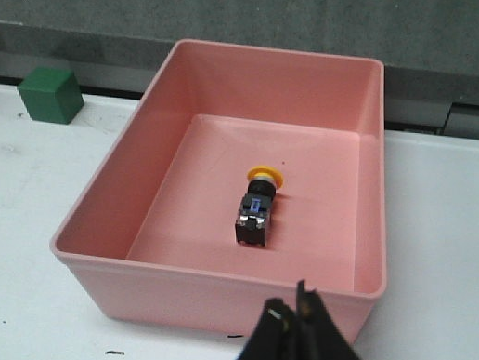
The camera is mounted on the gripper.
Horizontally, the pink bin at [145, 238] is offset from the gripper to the left.
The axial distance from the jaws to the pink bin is 0.315 m.
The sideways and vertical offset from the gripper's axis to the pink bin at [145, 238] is 0.145 m left and 0.118 m down.
